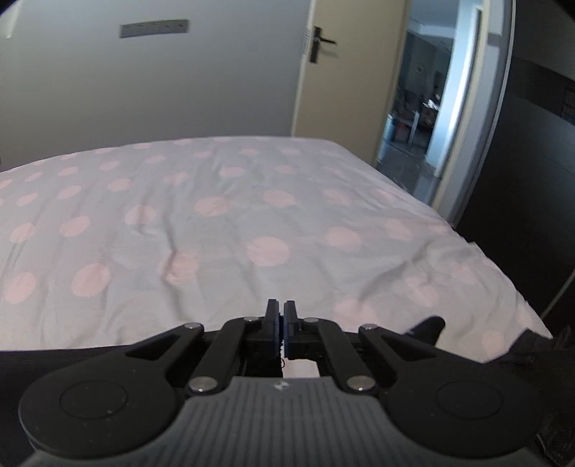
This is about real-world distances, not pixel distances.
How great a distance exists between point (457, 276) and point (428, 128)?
3.673 meters

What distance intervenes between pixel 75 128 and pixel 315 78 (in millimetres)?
1579

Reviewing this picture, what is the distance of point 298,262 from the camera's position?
444 millimetres

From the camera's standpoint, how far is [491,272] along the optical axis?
49.6 centimetres

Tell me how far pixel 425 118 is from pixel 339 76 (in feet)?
7.742

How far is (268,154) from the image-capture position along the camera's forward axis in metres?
0.842

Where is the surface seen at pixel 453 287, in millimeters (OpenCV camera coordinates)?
(330, 87, 443)

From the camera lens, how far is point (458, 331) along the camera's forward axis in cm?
35.9

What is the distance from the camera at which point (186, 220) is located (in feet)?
1.609

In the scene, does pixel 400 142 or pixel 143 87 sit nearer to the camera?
pixel 143 87

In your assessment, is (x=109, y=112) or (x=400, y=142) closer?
(x=109, y=112)

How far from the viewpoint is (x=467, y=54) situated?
60.79 inches

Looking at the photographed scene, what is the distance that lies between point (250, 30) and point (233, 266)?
5.156 ft

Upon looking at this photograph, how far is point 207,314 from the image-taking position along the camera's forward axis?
13.27 inches

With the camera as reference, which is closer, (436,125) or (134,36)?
(134,36)

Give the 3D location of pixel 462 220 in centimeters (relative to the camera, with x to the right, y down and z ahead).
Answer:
(113.8, -13.5, 143.2)

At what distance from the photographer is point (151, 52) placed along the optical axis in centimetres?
115.5

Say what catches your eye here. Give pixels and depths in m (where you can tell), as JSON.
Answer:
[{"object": "dark wardrobe", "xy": [531, 179]}, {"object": "open door", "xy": [354, 78], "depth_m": 1.570}, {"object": "bed", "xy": [251, 216], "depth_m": 0.531}]
